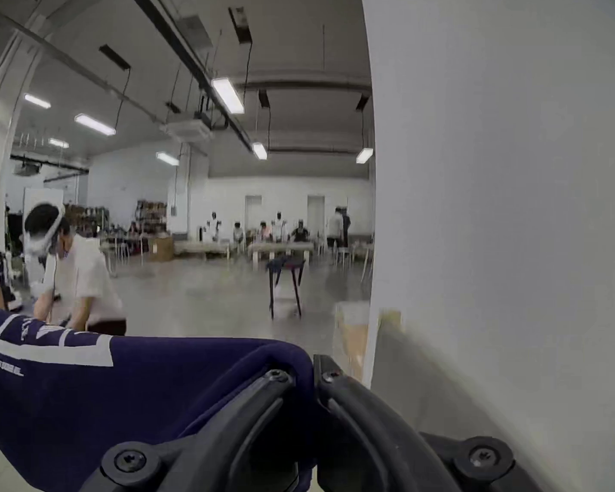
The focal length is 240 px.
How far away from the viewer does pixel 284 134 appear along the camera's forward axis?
362.95 inches

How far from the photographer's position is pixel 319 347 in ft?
7.013

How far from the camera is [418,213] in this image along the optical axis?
0.687 meters

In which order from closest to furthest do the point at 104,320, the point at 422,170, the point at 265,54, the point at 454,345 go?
1. the point at 454,345
2. the point at 422,170
3. the point at 104,320
4. the point at 265,54

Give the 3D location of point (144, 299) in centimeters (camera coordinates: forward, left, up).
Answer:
(319.4, 253.2, -81.5)

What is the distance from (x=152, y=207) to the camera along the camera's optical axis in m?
8.562

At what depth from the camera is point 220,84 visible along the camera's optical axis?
3289 mm

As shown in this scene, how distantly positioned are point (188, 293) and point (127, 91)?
21.781ft

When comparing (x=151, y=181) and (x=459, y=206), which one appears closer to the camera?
(x=459, y=206)

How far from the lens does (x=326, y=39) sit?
415.9 centimetres

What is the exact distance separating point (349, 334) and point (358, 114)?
8.238 meters

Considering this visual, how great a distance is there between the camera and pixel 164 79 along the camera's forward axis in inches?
199.14

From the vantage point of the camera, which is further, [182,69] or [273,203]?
[273,203]

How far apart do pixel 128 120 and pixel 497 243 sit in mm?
10390

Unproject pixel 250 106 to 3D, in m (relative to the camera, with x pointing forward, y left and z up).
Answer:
(7.430, 1.965, 4.815)

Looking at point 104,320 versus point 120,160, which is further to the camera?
point 120,160

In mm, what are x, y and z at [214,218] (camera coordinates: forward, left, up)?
(8285, 3293, 983)

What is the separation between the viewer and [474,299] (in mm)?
408

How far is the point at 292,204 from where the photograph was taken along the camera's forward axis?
335.88 inches

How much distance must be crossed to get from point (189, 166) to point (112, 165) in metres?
4.128

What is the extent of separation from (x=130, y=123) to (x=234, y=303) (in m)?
8.608

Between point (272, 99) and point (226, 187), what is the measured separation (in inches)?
136.51

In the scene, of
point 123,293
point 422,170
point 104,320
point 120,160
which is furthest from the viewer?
point 120,160
